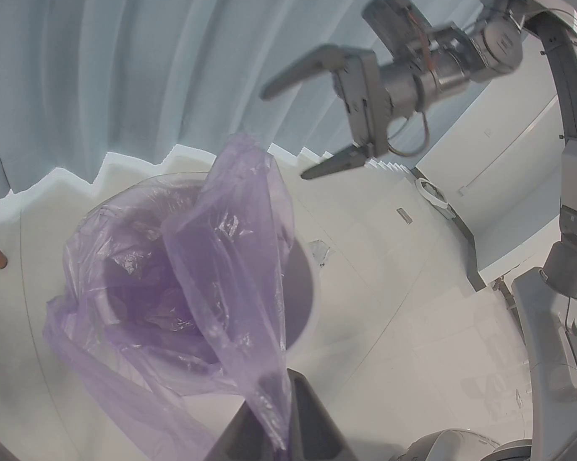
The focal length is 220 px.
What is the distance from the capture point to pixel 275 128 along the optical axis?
2.438ft

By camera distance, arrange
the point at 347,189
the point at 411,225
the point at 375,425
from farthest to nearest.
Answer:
the point at 411,225, the point at 347,189, the point at 375,425

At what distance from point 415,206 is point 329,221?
1156 mm

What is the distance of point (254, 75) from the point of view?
0.53 m

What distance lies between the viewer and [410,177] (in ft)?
7.25

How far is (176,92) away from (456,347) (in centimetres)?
133.3

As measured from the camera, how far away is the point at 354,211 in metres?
0.96

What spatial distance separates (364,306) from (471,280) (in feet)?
4.36

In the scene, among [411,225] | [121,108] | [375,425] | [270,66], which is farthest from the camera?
[411,225]

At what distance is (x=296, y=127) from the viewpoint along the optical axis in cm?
86.9

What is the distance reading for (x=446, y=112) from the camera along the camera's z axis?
5.257ft

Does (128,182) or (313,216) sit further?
(313,216)

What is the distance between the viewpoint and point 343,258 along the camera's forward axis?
70.1cm

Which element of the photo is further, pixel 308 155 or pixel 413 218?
pixel 413 218

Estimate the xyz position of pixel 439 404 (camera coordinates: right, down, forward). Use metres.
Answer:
(0.515, 0.548, 0.491)

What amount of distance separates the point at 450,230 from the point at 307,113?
1788 millimetres

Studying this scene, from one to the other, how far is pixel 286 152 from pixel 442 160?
7.190 feet

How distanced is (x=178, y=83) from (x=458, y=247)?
6.987 ft

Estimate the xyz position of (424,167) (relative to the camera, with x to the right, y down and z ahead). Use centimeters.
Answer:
(160.4, -78.2, 233.4)

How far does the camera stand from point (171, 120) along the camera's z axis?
0.50 m

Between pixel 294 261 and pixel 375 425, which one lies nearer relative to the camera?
pixel 294 261

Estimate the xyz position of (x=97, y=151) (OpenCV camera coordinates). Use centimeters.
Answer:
(-45.3, -20.8, 40.4)

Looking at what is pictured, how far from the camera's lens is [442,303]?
87.5 centimetres
